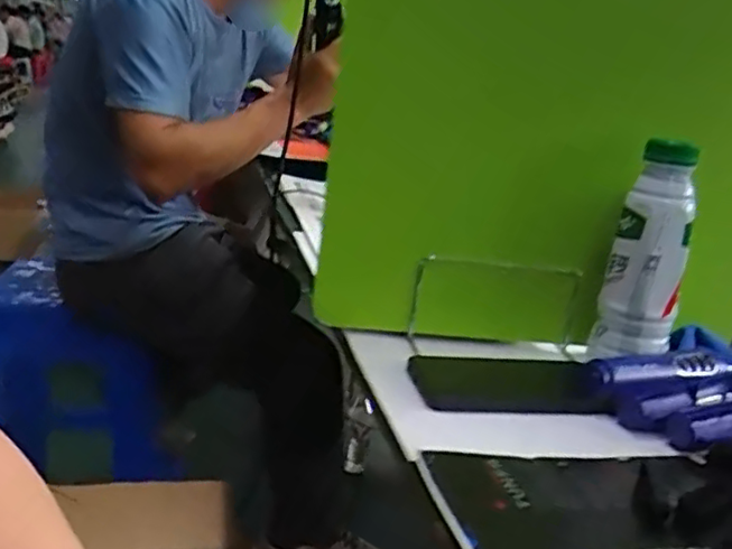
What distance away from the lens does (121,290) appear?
1313mm

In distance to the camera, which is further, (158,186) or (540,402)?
(158,186)

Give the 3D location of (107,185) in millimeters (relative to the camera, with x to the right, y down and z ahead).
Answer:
(-411, -141, 1113)

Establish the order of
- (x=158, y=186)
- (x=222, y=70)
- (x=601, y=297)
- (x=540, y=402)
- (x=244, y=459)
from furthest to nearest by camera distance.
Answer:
(x=244, y=459) → (x=222, y=70) → (x=158, y=186) → (x=601, y=297) → (x=540, y=402)

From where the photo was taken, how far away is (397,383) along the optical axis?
54.3 centimetres

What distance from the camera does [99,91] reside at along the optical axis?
1.048 m

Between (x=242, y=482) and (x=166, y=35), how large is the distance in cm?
84.7

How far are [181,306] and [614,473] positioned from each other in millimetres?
1013

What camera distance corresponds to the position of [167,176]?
3.334 feet

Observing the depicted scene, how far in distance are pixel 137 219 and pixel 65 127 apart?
0.178 meters

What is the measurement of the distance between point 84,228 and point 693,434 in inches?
38.22

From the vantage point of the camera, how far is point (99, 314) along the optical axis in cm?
129.7

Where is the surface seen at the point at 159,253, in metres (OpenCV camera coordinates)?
(-0.384, -0.039, 1.306)

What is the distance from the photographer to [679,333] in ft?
2.026

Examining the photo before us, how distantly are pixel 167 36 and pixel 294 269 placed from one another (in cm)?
66.4

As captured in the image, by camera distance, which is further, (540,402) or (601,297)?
(601,297)

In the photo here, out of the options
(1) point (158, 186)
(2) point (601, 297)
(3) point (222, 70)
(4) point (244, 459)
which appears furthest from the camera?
(4) point (244, 459)

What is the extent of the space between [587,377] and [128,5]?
2.718 feet

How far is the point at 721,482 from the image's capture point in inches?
17.68

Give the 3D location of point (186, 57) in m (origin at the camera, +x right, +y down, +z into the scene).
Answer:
(-0.262, -0.317, 1.024)

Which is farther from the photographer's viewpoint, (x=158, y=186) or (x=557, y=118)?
(x=158, y=186)

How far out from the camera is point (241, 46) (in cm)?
124.6

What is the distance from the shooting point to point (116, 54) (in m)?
1.012
